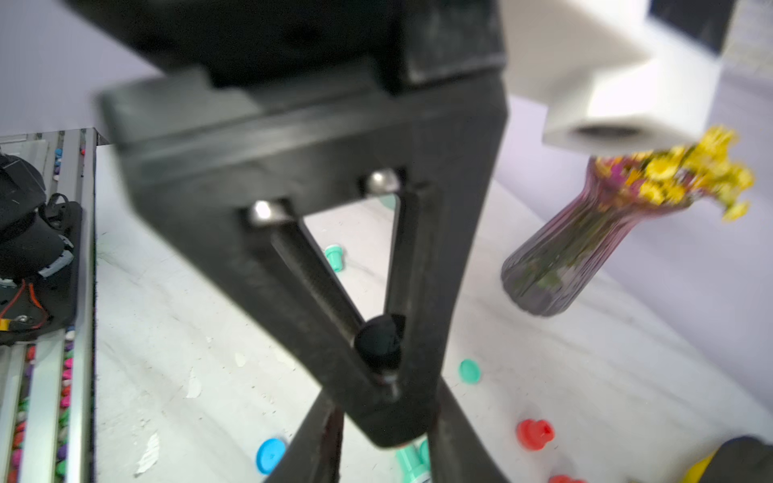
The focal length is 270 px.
**Look at the green cap located at [409, 465]: is the red cap located at [535, 433] to its left or its right in the photo?**
Right.

**Does the green cap located at [409, 465] appear to the left or to the right of the blue cap located at [272, 448] in the frame?**
Right.

**For the gripper to reach the blue cap located at [272, 448], is the correct image-space direction down or up?**
Down.

